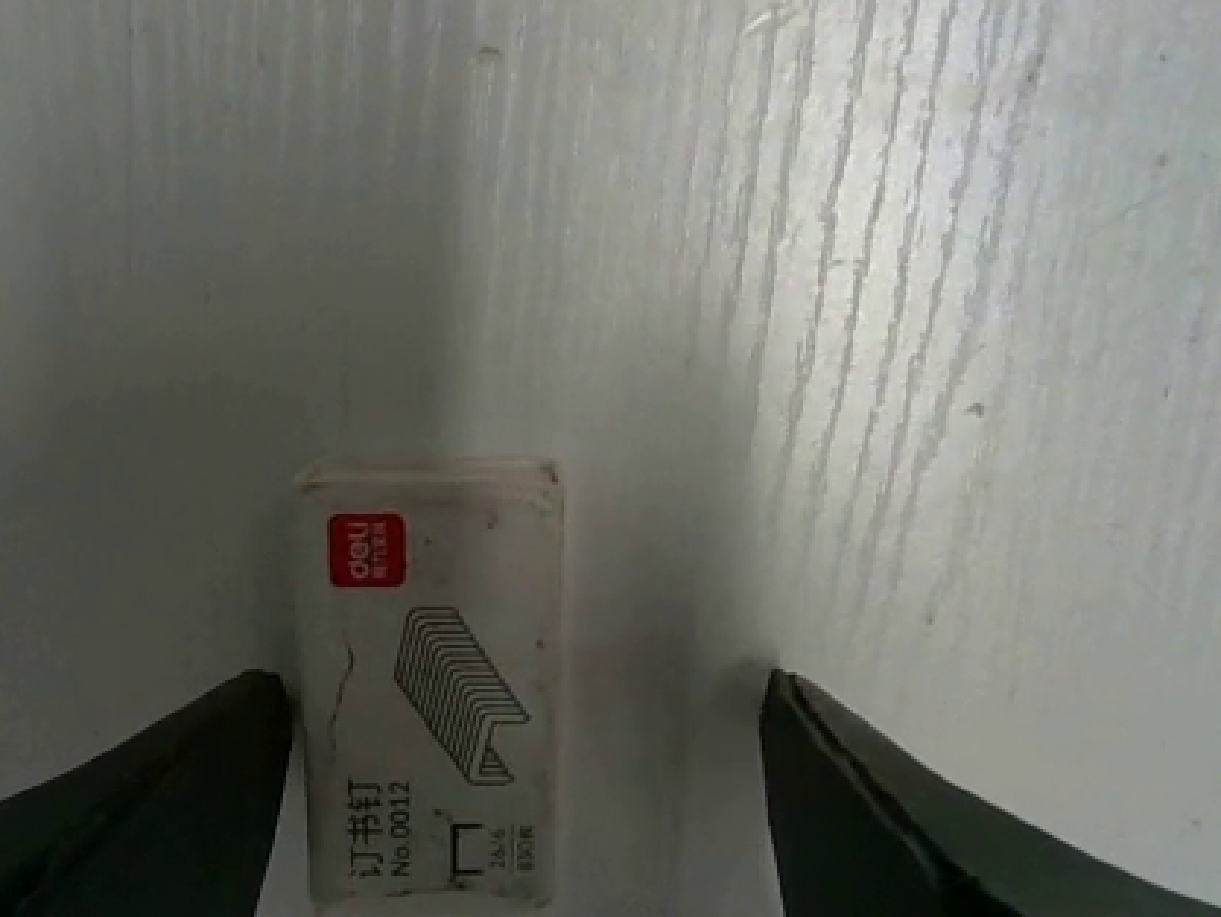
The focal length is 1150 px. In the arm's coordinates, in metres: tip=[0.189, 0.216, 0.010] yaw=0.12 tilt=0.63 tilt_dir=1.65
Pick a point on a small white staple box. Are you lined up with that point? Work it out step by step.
Small white staple box: pixel (430, 568)
Where the gripper would land if lowered straight down: (522, 696)
Gap right in the picture: about -0.010 m
Gap up in the picture: about 0.021 m
Picture right, in the arm's axes = (cos(yaw), sin(yaw)) = (cos(0.12), sin(0.12)) = (0.993, 0.120)
Picture up, in the arm's axes = (-sin(yaw), cos(yaw)) = (-0.120, 0.993)
Move = gap right * picture right + gap up * picture up = -0.010 * (0.993, 0.120) + 0.021 * (-0.120, 0.993) = (-0.012, 0.020) m
Target = tip + move = (0.189, 0.216) + (-0.012, 0.020) = (0.177, 0.236) m
Length of the move = sqrt((-0.012)^2 + 0.020^2) = 0.023 m
Lined up (within 0.02 m)? 0.023 >= 0.02, so no
